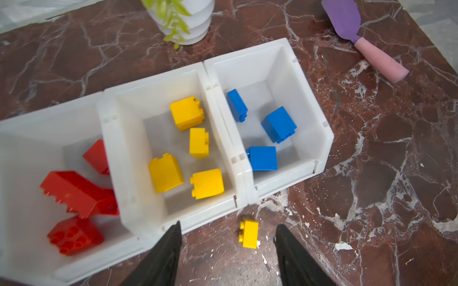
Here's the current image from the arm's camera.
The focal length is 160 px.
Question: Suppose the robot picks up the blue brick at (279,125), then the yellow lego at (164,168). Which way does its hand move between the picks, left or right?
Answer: Left.

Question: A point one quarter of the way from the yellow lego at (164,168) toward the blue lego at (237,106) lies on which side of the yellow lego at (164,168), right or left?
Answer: Right.

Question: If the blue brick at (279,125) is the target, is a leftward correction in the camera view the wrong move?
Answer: Yes.

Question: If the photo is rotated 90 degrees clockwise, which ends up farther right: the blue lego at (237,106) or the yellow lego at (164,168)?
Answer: The blue lego.

